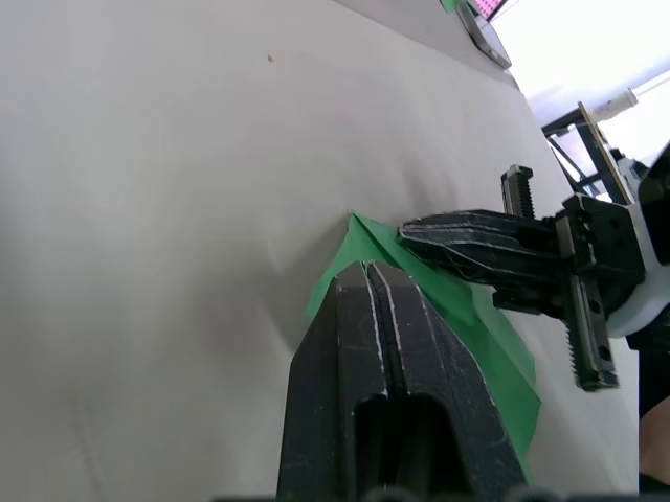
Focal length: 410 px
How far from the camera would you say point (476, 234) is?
18.3 centimetres.
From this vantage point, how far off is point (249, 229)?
14.8 centimetres.
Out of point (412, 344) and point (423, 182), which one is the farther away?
Point (423, 182).
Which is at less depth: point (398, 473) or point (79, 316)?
Point (398, 473).
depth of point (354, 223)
18.5 centimetres.
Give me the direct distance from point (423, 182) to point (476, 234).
8.5 centimetres.
